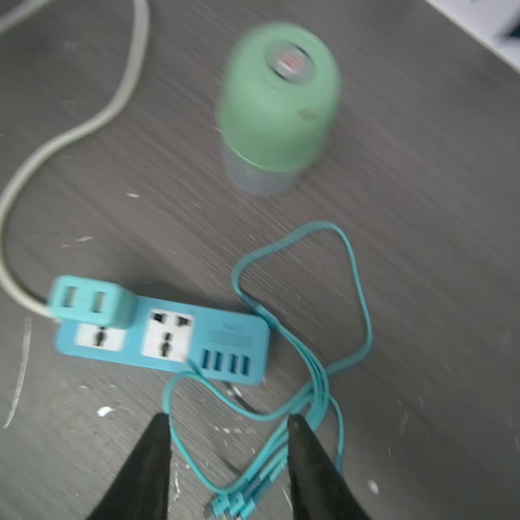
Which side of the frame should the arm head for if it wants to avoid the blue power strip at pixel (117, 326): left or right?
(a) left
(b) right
b
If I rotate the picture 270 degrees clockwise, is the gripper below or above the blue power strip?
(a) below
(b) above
b
